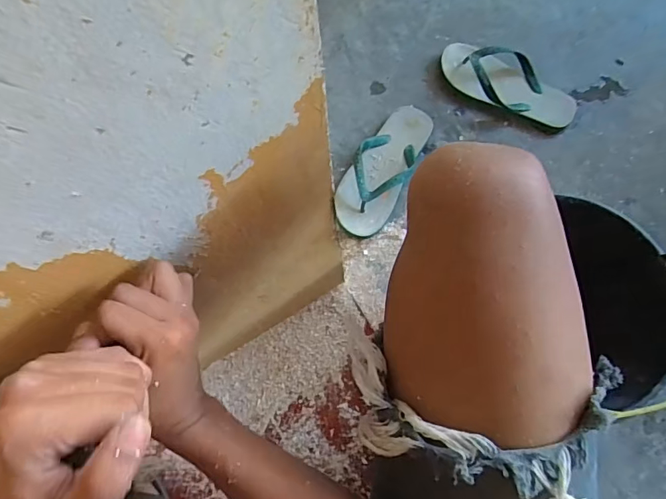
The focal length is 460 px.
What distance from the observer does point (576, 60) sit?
0.922 metres

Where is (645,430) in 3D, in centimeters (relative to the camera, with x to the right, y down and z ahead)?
(47.0, 27.2, 69.8)

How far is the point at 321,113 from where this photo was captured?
318 millimetres

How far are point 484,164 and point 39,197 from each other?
24.9 cm

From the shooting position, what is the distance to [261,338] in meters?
0.738

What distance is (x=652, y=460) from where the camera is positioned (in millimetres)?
685

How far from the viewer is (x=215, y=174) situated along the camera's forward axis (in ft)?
1.022

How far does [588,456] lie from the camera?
0.678 meters

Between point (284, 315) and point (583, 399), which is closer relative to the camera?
point (583, 399)

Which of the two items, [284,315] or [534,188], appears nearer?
[534,188]

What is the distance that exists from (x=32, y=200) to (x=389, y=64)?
82.7cm

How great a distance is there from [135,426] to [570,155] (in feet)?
2.894

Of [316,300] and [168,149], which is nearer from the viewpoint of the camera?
[168,149]

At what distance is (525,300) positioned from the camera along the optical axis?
0.273m

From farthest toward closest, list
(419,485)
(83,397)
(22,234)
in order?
(419,485)
(22,234)
(83,397)

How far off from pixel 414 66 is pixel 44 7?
864 mm

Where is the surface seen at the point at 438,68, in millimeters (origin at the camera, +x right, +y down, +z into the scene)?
(210, -361, 926)

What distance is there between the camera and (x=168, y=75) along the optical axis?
0.719ft

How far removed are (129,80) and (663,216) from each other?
0.908 m

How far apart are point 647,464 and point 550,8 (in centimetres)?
86.6

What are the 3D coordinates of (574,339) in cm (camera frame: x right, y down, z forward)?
(15.5, 5.8, 29.9)

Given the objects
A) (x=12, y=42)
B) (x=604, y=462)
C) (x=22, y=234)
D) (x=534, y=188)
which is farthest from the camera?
(x=604, y=462)

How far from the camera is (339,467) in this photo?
2.213 feet
